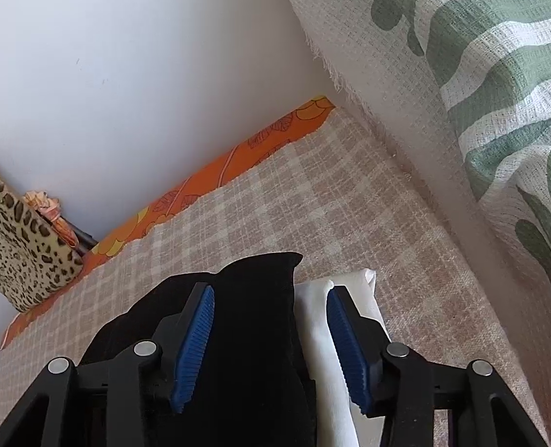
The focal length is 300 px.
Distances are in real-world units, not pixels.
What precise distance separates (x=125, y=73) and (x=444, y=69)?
1.244 feet

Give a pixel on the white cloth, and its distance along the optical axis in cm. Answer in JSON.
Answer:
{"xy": [337, 420], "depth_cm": 10.9}

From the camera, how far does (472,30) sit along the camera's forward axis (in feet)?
0.423

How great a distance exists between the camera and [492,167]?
6.11 inches

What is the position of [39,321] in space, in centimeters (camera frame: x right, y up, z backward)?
(-48.8, -20.7, -45.9)

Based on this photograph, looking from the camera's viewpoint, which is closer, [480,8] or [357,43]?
[480,8]

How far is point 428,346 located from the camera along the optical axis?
0.163 metres

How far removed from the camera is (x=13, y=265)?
1.488ft

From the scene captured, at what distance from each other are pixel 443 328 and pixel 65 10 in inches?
20.59

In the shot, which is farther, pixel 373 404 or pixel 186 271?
pixel 186 271

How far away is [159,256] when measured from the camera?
1.103 feet

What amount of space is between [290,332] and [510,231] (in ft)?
0.604

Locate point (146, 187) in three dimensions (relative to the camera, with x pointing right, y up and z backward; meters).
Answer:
(-0.217, 0.061, -0.472)

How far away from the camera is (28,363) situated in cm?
40.9

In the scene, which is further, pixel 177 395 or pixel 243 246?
pixel 243 246

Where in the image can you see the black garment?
(245, 395)

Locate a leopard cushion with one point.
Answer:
(2,225)

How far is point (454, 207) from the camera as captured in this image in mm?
241

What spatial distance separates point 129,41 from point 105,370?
396 mm

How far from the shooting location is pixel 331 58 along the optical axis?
0.292 metres
